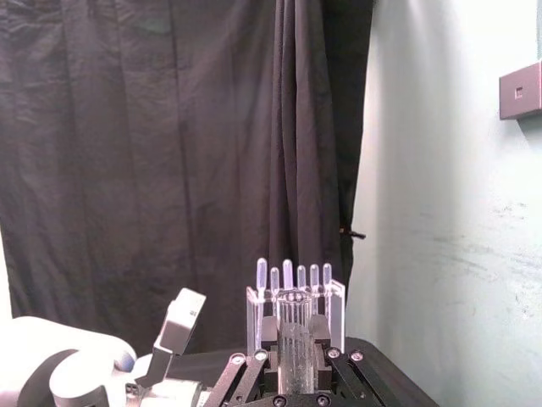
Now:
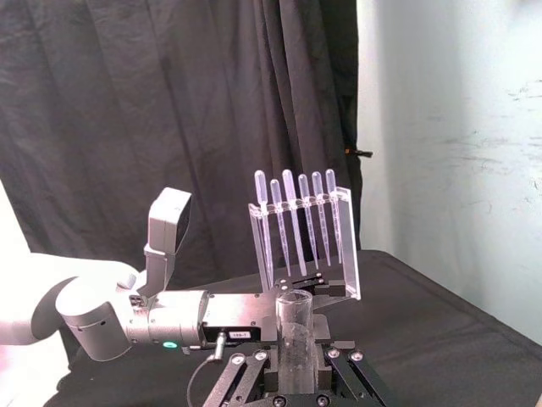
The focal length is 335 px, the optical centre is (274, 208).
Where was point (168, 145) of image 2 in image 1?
[171, 201]
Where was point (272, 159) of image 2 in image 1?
[270, 231]
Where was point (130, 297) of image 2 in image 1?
[127, 385]
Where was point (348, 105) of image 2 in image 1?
[347, 189]
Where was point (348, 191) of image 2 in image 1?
[342, 286]
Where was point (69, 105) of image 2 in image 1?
[83, 150]
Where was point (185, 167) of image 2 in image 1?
[183, 224]
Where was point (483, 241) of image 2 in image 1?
[466, 342]
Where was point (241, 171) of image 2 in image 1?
[238, 236]
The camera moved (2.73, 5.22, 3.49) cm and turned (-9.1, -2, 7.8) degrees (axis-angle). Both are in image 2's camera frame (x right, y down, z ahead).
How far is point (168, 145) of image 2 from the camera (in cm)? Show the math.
In image 1: (171, 201)
Lens distortion: small
Without the rotation = (171, 201) rotated by (9.1, 2, -7.8) degrees = (179, 161)
Shift in y = 161 - 145 = 16 px
Pixels from centre = 161 - 208 = -47 px
Depth = (focal length * move down - pixels from centre * move ahead) / shift = (335 * 5.22 - (-47) * 3.49) / 16 = (1748.7 - (-164.03)) / 16 = 1912.73 / 16 = 119.5 cm
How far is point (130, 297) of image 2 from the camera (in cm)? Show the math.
In image 1: (127, 385)
Lens distortion: small
Without the rotation = (127, 385) rotated by (9.1, 2, -7.8) degrees = (170, 336)
Shift in x = 170 - 130 = 40 px
Pixels from centre = 170 - 274 = -104 px
Depth = (focal length * move right - pixels from centre * move ahead) / shift = (335 * 2.73 - (-104) * 3.49) / 40 = (914.55 - (-362.96)) / 40 = 1277.51 / 40 = 31.9 cm
